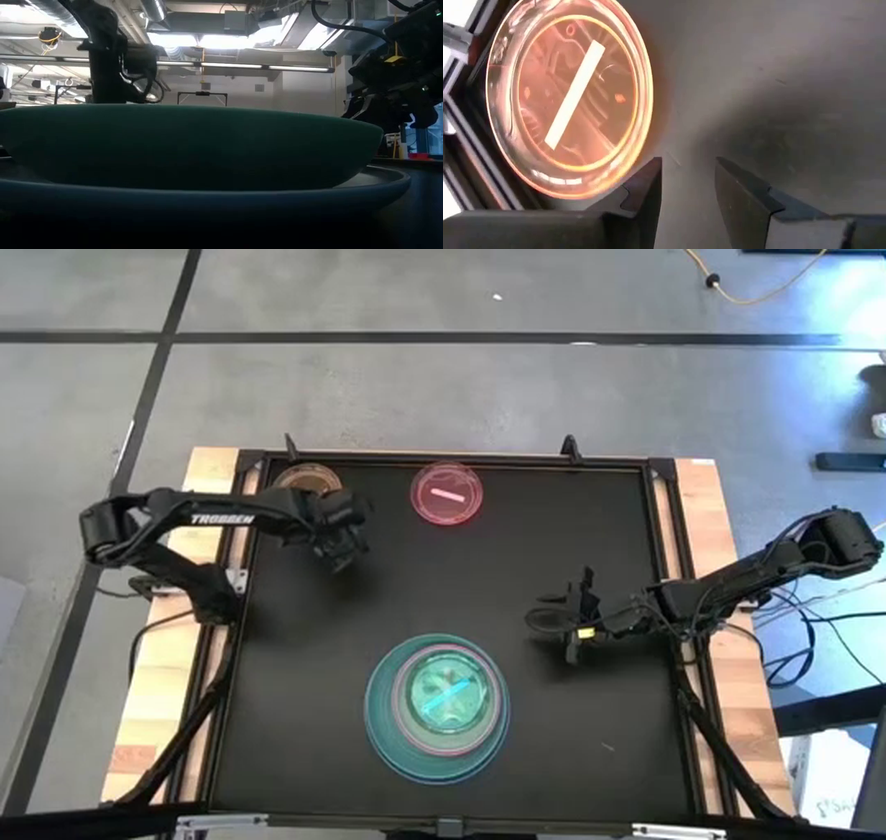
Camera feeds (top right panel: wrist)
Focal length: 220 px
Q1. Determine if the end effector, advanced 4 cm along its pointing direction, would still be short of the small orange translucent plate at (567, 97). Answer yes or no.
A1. yes

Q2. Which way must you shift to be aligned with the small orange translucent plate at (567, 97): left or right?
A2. I'm going with left.

